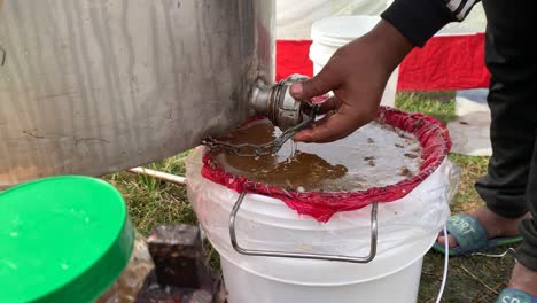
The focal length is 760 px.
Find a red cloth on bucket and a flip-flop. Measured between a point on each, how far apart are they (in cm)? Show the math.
Red cloth on bucket: pixel (350, 200), depth: about 105.4 cm
Flip-flop: pixel (472, 237), depth: about 150.7 cm
Offset in the image plane: about 30.5 cm
Depth offset = 150.7 - 105.4 = 45.3 cm
Straight-line distance = sqrt(offset in the image plane^2 + depth offset^2) = sqrt(30.5^2 + 45.3^2) = 54.6 cm
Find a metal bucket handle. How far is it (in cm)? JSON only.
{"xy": [303, 254], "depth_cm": 105.7}
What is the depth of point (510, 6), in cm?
127.1
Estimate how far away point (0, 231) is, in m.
0.814
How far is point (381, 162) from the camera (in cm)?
119.7
